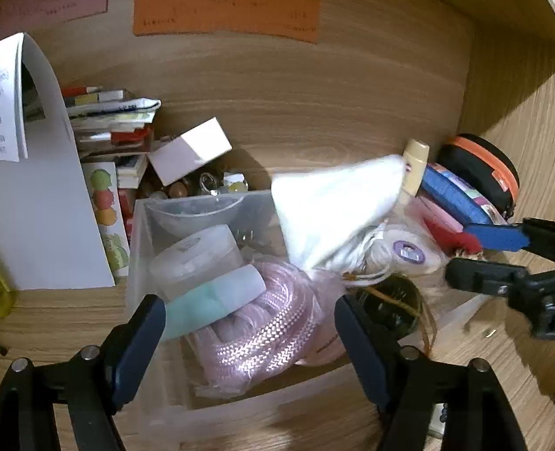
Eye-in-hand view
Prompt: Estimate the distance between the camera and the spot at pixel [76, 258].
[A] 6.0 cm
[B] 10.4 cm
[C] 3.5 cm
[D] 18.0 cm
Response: [D]

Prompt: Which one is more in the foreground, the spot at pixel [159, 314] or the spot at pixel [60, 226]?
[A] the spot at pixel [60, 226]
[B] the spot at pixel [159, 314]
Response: [B]

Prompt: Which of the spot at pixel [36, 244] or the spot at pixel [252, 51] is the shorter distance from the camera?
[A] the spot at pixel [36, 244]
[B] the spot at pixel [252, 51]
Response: [A]

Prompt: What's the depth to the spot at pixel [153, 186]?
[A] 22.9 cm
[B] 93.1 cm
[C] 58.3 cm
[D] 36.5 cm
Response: [A]

